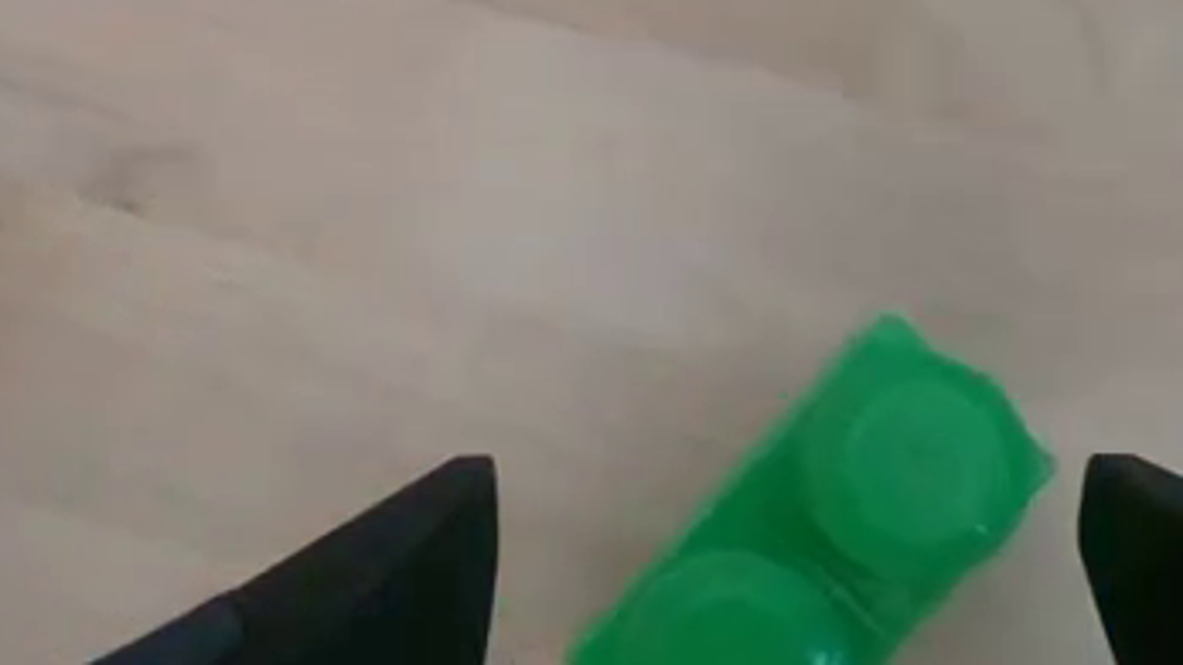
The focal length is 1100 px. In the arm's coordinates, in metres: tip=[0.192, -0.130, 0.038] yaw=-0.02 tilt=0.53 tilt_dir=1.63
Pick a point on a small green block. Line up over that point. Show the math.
Small green block: pixel (816, 564)
Going straight down, the gripper lands at: (783, 492)
Error right in the image ~ 0.003 m
Error up in the image ~ -0.008 m
Image right, in the arm's axes = (cos(yaw), sin(yaw)) = (cos(-0.02), sin(-0.02)) = (1.000, -0.020)
Image up, in the arm's axes = (-sin(yaw), cos(yaw)) = (0.020, 1.000)
Move = error right * image right + error up * image up = 0.003 * (1.000, -0.020) + (-0.008) * (0.020, 1.000) = (0.003, -0.008) m
Goal = tip + move = (0.192, -0.130) + (0.003, -0.008) = (0.195, -0.138) m
Distance to move = sqrt(0.003**2 + (-0.008)**2) = 0.009 m
Already lined up (within 0.02 m)? 0.009 < 0.02, so yes
